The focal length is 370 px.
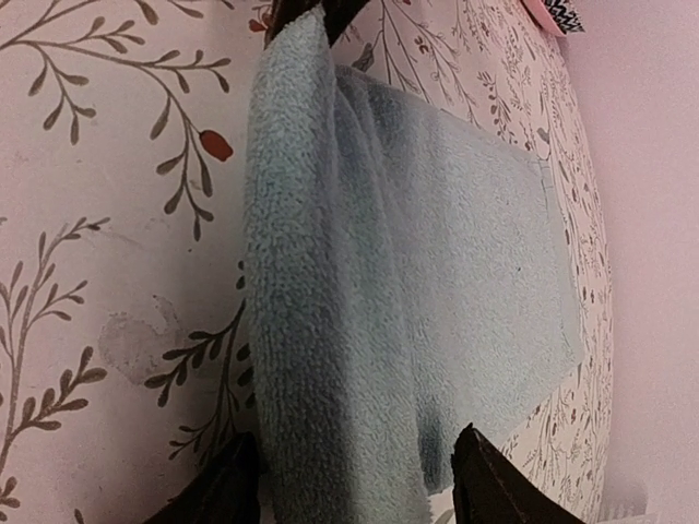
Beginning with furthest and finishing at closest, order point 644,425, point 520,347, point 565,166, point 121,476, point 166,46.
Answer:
point 644,425 > point 565,166 > point 520,347 > point 166,46 > point 121,476

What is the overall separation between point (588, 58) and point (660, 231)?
0.311m

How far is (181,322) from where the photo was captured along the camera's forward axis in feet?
0.293

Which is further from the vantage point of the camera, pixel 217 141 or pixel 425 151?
pixel 425 151

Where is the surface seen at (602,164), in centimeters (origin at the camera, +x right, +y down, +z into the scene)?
(39.4, -14.9, 48.0)

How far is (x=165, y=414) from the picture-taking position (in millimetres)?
82

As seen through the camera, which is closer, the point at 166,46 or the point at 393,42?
the point at 166,46

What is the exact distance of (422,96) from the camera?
17.4 centimetres

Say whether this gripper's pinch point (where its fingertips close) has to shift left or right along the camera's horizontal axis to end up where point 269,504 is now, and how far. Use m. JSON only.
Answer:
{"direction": "left", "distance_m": 0.027}

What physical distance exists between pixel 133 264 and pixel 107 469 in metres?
0.053

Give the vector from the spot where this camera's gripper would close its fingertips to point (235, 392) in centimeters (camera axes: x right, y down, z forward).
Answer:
(-3.4, -1.5, 0.3)

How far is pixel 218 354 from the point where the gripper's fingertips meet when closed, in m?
0.046

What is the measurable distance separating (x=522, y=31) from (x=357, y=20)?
31.4 cm

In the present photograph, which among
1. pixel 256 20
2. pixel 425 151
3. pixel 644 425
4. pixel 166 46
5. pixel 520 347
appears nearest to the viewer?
pixel 166 46

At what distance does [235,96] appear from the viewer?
0.106 metres

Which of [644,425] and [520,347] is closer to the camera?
[520,347]

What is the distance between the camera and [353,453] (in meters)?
0.081

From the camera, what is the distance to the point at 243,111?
0.108 m

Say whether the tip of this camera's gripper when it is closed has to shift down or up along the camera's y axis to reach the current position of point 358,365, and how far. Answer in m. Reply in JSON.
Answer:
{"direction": "up", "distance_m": 0.026}

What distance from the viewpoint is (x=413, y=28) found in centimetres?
18.1

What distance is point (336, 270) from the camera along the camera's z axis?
88 mm

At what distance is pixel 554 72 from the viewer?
0.406 metres

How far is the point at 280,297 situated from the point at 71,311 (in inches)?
2.04

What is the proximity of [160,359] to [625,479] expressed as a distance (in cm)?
67.7

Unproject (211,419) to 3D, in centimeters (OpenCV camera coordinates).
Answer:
(-3.8, 4.3, 9.0)

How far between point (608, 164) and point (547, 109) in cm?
23.6

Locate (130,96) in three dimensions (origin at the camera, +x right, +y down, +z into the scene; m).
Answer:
(-0.061, -0.045, 0.084)
